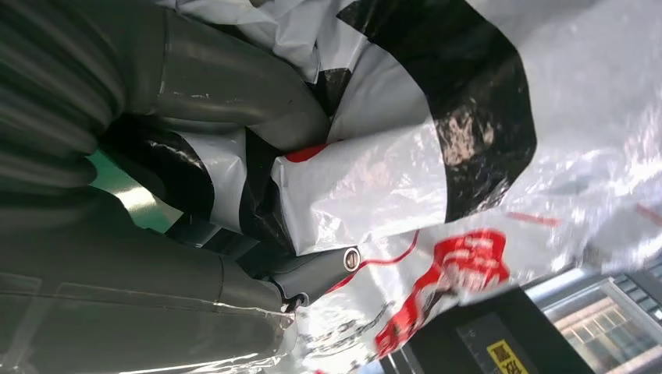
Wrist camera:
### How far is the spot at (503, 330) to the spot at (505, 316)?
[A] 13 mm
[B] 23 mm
A

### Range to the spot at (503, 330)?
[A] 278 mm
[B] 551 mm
A

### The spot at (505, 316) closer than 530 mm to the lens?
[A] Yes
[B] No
A

